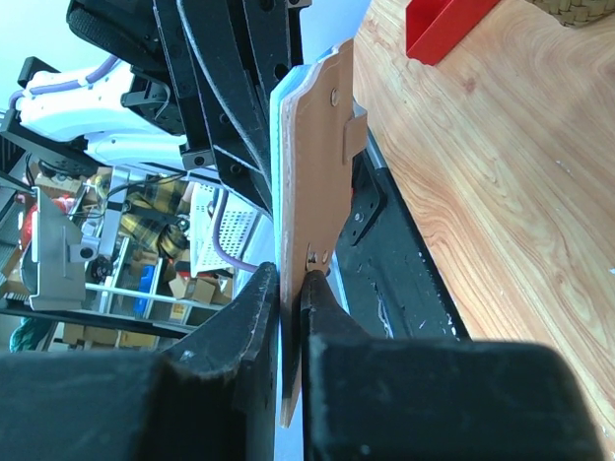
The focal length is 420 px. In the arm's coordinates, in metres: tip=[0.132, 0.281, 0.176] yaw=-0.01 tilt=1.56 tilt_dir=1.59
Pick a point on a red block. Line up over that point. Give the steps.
Red block: pixel (445, 10)
Going straight down, the gripper lands at: (602, 347)
Error right in the image ~ 0.014 m (measured parallel to the ground, though from here the point appears left of the landing spot)
Error up in the image ~ 0.280 m
Image right, in the arm's axes = (cos(yaw), sin(yaw)) = (cos(-0.01), sin(-0.01)) = (1.000, -0.010)
Image up, in the arm's axes = (-sin(yaw), cos(yaw)) = (0.010, 1.000)
Move = error right * image right + error up * image up = 0.014 * (1.000, -0.010) + 0.280 * (0.010, 1.000) = (0.017, 0.280) m
New position = tip + move = (0.132, 0.281) + (0.017, 0.280) = (0.149, 0.561) m
Distance to move = sqrt(0.017**2 + 0.280**2) = 0.281 m
Already lined up (within 0.02 m)? 0.281 >= 0.02, so no
